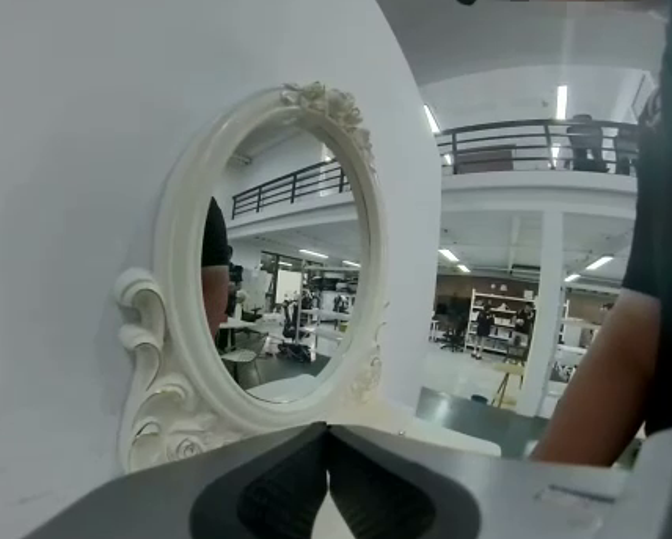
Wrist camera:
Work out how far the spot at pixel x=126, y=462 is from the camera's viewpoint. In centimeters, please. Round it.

I'd estimate 17 cm.

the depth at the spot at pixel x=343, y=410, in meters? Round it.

The camera is 0.56 m from the spot at pixel x=343, y=410.

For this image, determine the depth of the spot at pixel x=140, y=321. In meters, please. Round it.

Looks like 0.22 m.

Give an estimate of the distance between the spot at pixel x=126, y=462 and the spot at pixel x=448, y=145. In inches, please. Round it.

Approximately 170 in.

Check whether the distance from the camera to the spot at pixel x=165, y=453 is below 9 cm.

No.

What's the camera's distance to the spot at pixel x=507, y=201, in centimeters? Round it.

That's 267 cm.

